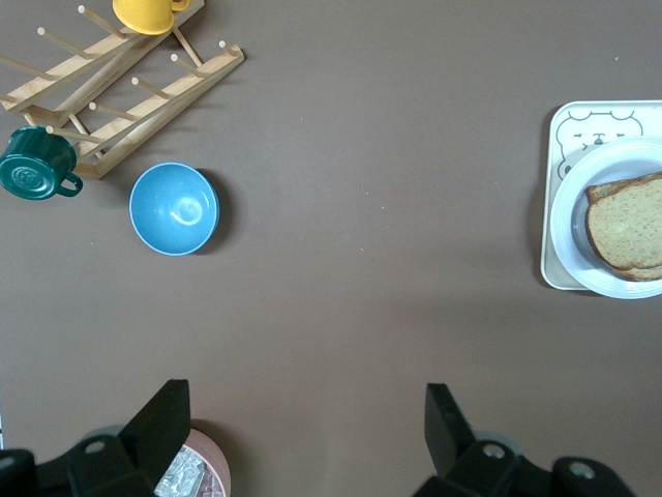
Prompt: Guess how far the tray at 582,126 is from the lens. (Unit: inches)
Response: I'd say 22.4 in.

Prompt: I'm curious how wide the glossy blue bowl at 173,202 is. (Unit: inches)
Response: Around 5.2 in across.

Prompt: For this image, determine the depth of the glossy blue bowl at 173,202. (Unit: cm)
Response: 61.8 cm, roughly.

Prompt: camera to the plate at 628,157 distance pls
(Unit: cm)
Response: 56.1 cm from the camera.

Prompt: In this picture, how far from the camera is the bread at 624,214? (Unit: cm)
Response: Looks like 52.0 cm.

